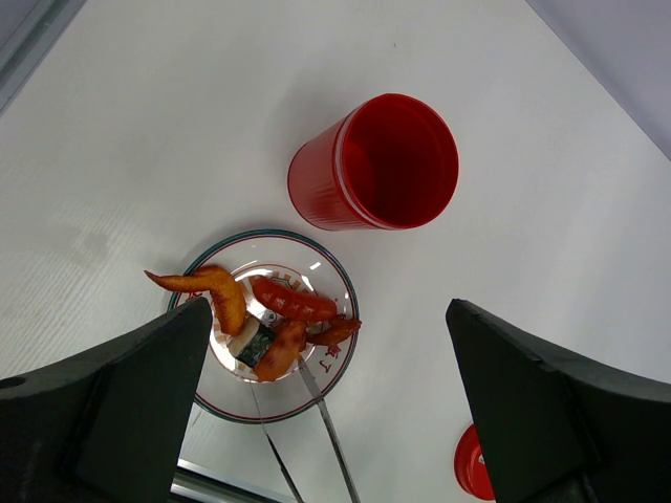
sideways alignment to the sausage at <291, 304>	Left 0.045m.
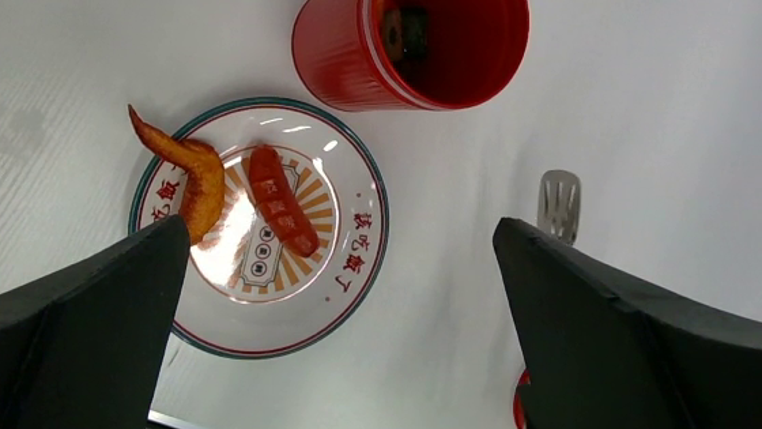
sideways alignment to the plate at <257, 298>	Left 0.073m.
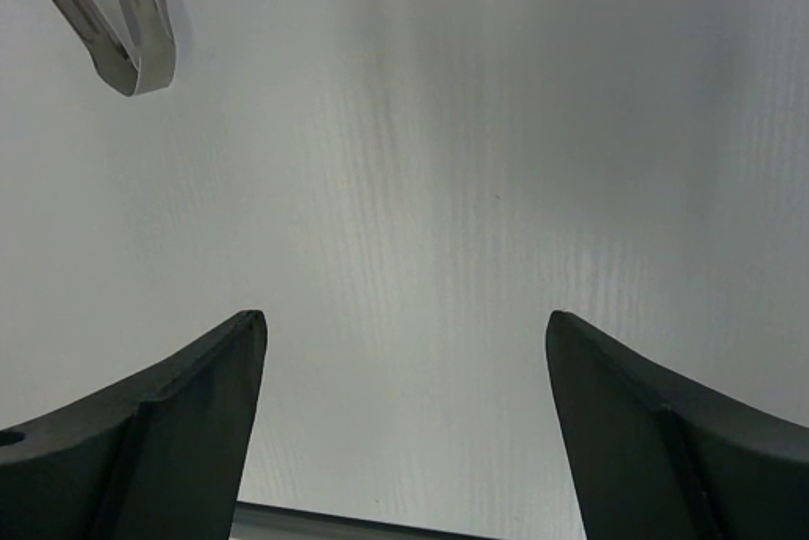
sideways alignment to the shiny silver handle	Left 0.110m.
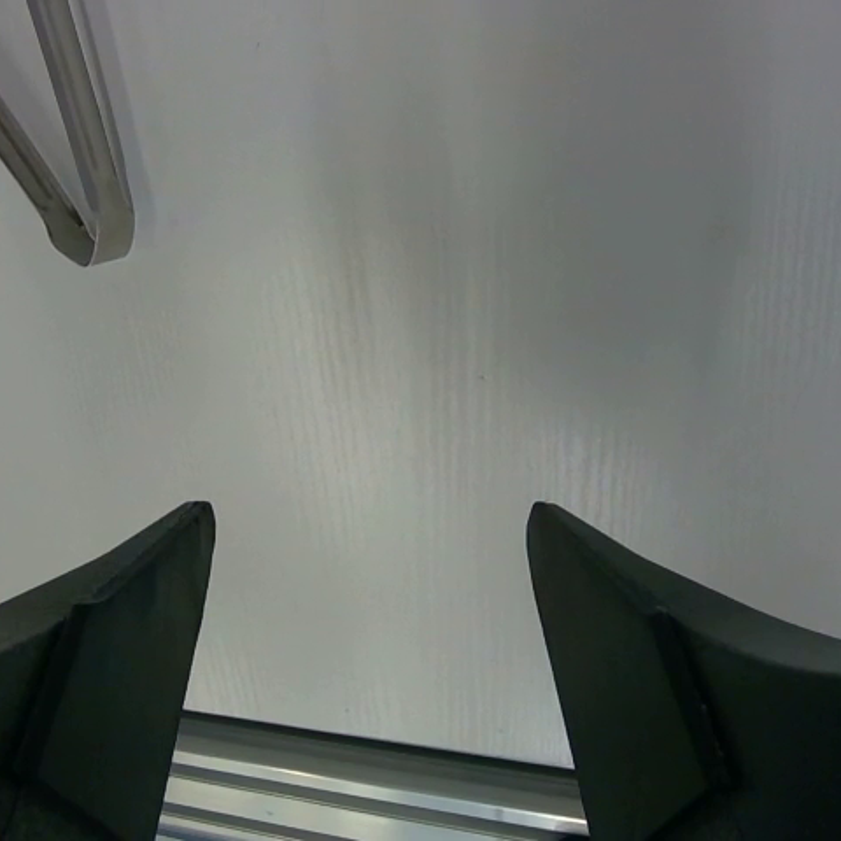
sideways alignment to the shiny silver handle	Left 0.104m.
